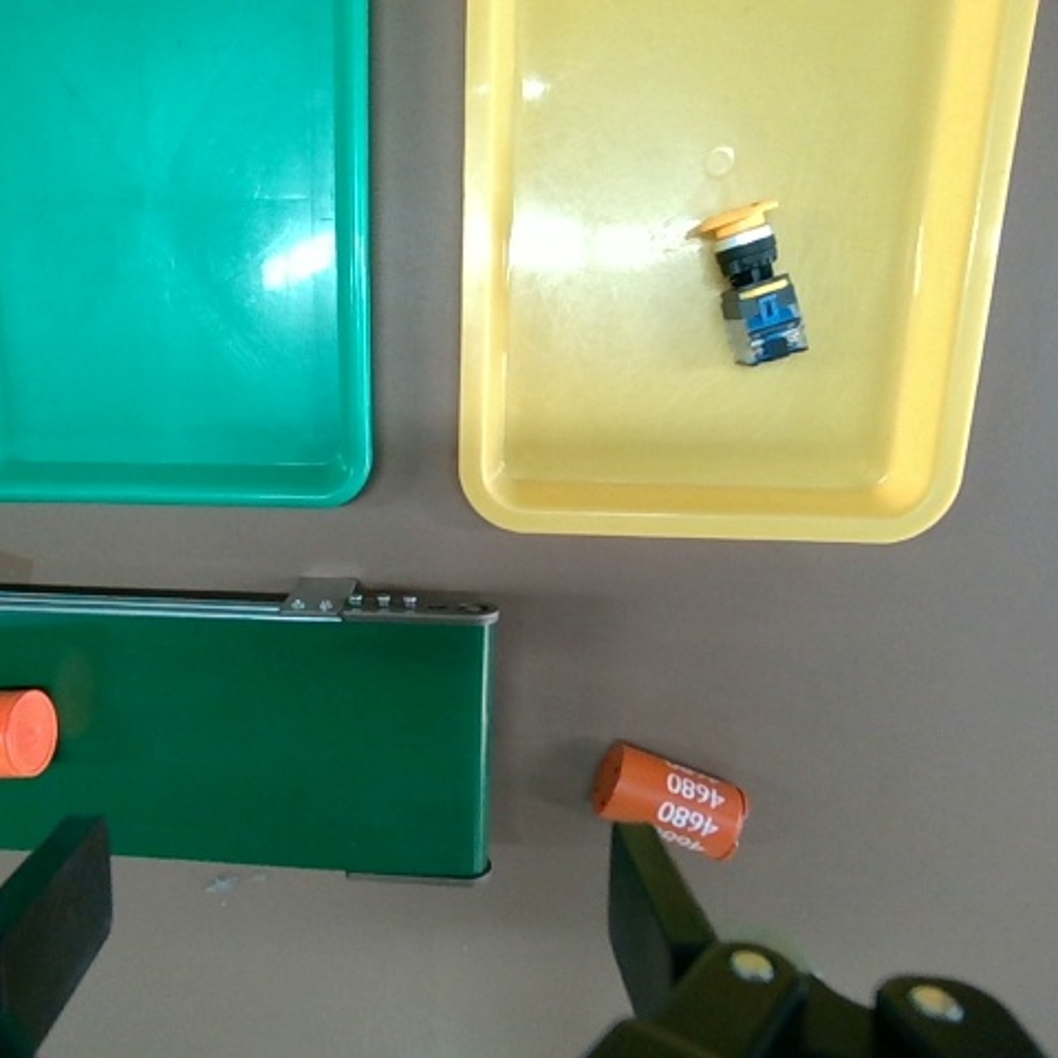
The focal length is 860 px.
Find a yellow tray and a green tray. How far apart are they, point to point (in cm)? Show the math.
Yellow tray: at (706, 514), depth ≈ 46.4 cm
Green tray: at (135, 474), depth ≈ 50.1 cm
Offset in the image plane ≈ 32.4 cm
Depth offset = 50.1 − 46.4 = 3.7 cm
Straight-line distance = √(offset in the image plane² + depth offset²) = √(32.4² + 3.7²) = 32.6 cm
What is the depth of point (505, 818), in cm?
54.2
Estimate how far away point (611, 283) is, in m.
0.462
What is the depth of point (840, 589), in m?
0.489
